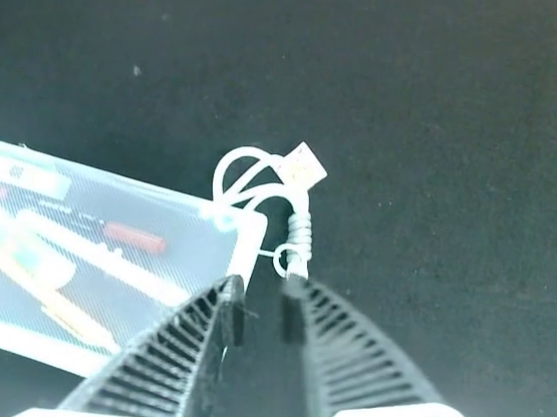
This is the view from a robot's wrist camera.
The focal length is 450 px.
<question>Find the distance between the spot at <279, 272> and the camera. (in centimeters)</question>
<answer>30.2 cm</answer>
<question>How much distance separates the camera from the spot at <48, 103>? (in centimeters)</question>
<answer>35.5 cm</answer>
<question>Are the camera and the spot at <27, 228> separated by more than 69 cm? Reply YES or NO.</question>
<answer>NO</answer>
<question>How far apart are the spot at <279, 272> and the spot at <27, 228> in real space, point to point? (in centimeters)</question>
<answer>17.7 cm</answer>
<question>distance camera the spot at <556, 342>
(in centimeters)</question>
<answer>28.9 cm</answer>
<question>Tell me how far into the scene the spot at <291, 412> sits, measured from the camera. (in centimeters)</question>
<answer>27.2 cm</answer>
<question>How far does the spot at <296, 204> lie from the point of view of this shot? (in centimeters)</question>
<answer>31.7 cm</answer>
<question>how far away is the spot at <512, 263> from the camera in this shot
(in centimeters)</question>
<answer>30.8 cm</answer>
